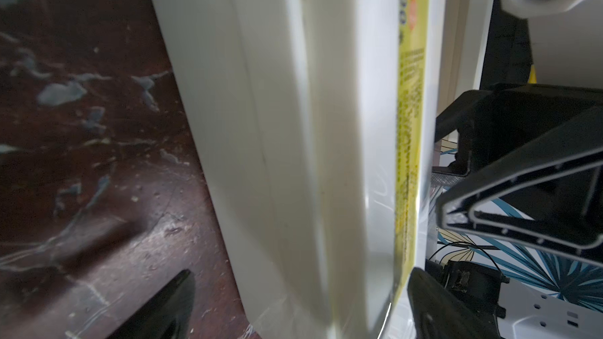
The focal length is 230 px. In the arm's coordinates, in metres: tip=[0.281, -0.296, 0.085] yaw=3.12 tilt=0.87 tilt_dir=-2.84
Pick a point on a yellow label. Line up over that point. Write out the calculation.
Yellow label: at (411, 48)
Spot straight below the gripper: (229, 228)
Error right in the image ≈ 0.014 m
Error up in the image ≈ 0.082 m
Image right, in the arm's axes = (cos(yaw), sin(yaw)) = (cos(3.12), sin(3.12)) = (-1.000, 0.022)
Image up, in the arm's axes = (-sin(yaw), cos(yaw)) = (-0.022, -1.000)
Move = error right × image right + error up × image up = 0.014 × (-1.000, 0.022) + 0.082 × (-0.022, -1.000) = (-0.016, -0.082) m
Goal = tip + move = (0.281, -0.296) + (-0.016, -0.082) = (0.265, -0.378) m
Length of the move = √((-0.016)² + (-0.082)²) = 0.084 m
Lined up already (within 0.02 m)? 0.084 ≥ 0.02, so no
